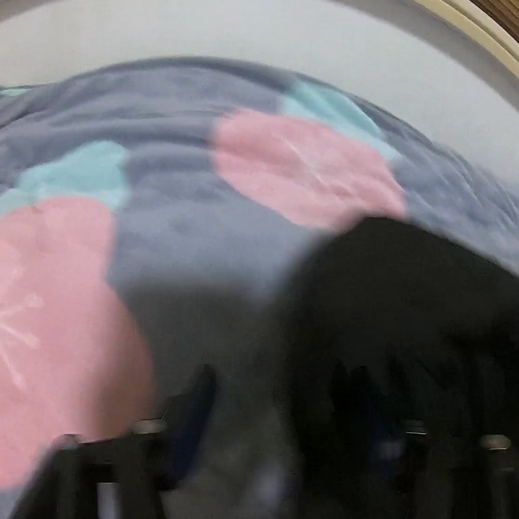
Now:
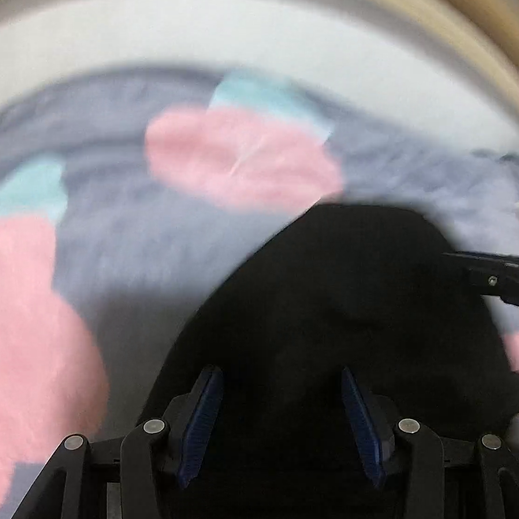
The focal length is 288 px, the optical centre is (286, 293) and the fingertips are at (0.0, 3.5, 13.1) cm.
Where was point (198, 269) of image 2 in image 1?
[252, 275]
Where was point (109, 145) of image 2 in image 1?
[175, 138]
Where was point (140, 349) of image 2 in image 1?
[186, 348]
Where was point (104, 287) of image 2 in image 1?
[156, 283]
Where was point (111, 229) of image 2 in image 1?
[169, 224]
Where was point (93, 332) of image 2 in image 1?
[141, 327]
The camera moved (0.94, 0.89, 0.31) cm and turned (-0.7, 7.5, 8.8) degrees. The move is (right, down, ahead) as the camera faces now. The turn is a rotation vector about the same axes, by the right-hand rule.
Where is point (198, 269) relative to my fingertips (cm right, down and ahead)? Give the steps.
In image 1: (252, 275)
Lens distortion: too large to triangulate
Depth by eye ≈ 17.3 cm
Right of the camera ≈ -5.5 cm
Down from the camera ≈ -1.5 cm
From the fingertips = (right, down, depth) - fingertips = (-5.5, -1.5, 17.3) - (0.0, 3.5, 13.1) = (-5.5, -5.0, 4.2) cm
Between the fingers? no
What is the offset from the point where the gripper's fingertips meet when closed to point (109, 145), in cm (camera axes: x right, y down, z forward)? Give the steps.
In image 1: (175, 138)
Lens distortion: too large to triangulate
Depth by eye ≈ 19.3 cm
Right of the camera ≈ -15.5 cm
Down from the camera ≈ -13.0 cm
From the fingertips = (right, down, depth) - fingertips = (-15.5, -13.0, 19.3) - (0.0, 3.5, 13.1) = (-15.5, -16.5, 6.2) cm
Between the fingers? no
